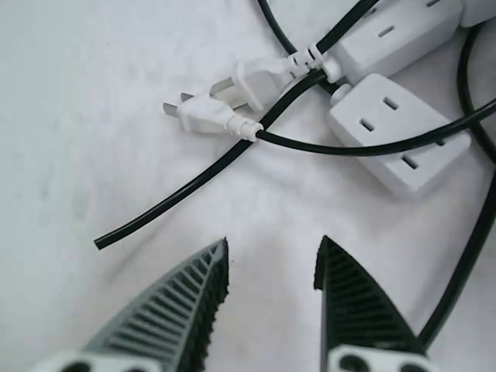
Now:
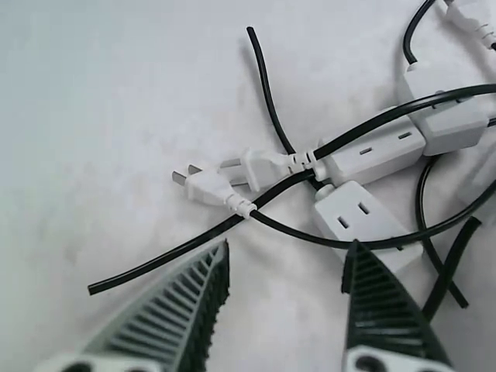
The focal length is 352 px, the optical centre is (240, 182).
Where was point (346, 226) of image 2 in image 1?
[371, 129]
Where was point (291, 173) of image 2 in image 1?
[295, 78]
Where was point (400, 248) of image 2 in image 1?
[440, 142]
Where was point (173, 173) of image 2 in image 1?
[164, 105]
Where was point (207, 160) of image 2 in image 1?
[201, 82]
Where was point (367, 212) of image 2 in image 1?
[396, 107]
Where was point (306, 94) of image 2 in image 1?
out of view
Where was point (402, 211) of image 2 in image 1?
[440, 100]
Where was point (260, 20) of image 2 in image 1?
out of view
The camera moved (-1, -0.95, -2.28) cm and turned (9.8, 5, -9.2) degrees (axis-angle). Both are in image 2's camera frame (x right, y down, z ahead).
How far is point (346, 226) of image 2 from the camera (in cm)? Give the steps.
In image 1: (371, 129)
Lens distortion: small
Without the rotation = (371, 129) rotated by (-9.8, -5, 9.2) degrees = (338, 208)
Disparity in y = 208 - 226 = -18 px
Pixels from centre = 208 - 182 = 26 px
Depth = (focal length * move down - pixels from centre * move ahead) / disparity = (352 * (-0.95) - 26 * (-2.28)) / (-18) = (-334.4 - (-59.28)) / (-18) = -275.12 / (-18) = 15.3 cm
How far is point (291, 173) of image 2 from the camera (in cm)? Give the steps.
In image 1: (295, 78)
Lens distortion: small
Without the rotation = (295, 78) rotated by (-9.8, -5, 9.2) degrees = (273, 149)
Disparity in y = 149 - 173 = -24 px
Pixels from centre = 149 - 182 = -33 px
Depth = (focal length * move down - pixels from centre * move ahead) / disparity = (352 * (-0.95) - (-33) * (-2.28)) / (-24) = (-334.4 - 75.24) / (-24) = -409.64 / (-24) = 17.1 cm
